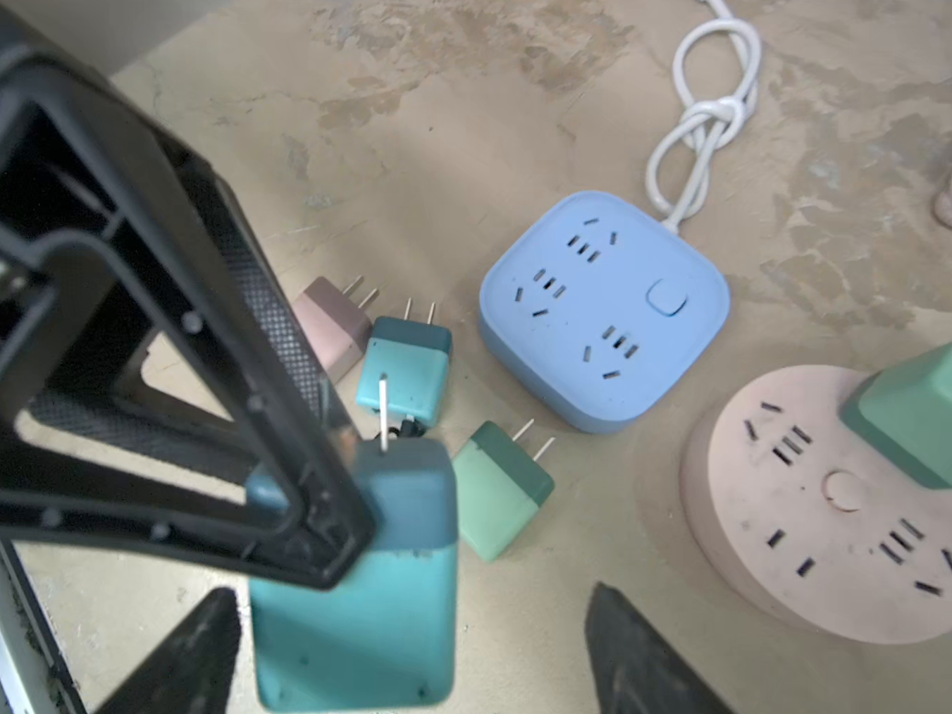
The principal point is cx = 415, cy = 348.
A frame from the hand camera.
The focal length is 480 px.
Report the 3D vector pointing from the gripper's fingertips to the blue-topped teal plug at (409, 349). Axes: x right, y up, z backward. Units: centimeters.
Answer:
(-0.1, 5.1, -14.0)
